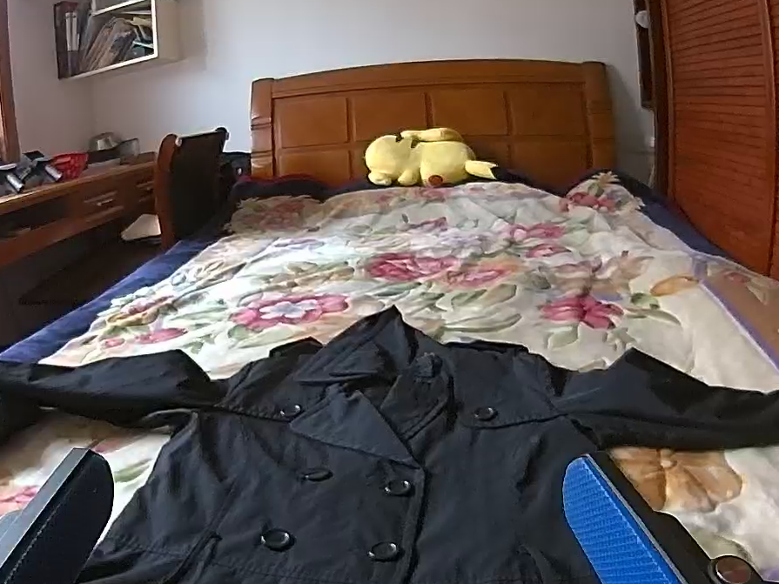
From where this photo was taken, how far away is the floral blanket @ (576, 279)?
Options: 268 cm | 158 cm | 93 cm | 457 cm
93 cm
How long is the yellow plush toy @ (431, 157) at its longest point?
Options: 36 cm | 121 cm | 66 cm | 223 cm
36 cm
